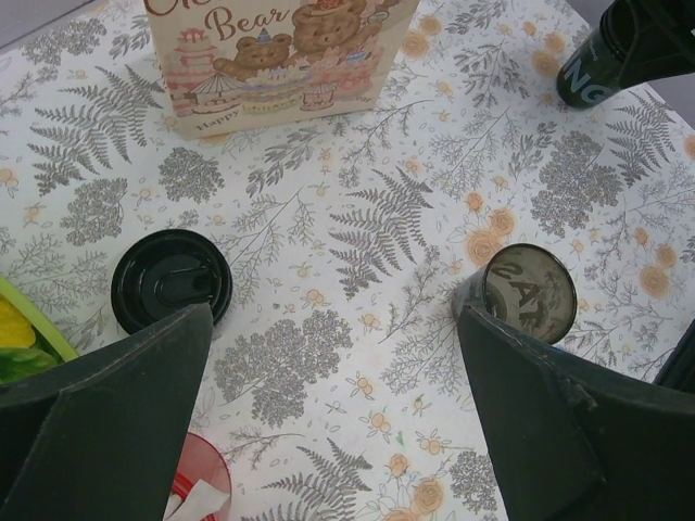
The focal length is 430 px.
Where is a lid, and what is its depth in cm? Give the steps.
Position in the image: (175, 270)
Opposite edges: (112, 286), (229, 272)
Size in the image = √((229 − 112)² + (286 − 272)²) = 118 px
Real size ≈ 9.1 cm
Depth = focal length × real size ÷ size in the image = 430 × 9.1 ÷ 118 = 33.2 cm
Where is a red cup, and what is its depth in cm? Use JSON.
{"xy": [201, 461], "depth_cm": 35.4}
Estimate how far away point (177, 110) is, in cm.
37.2
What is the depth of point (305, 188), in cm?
44.0
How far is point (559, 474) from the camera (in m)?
0.08
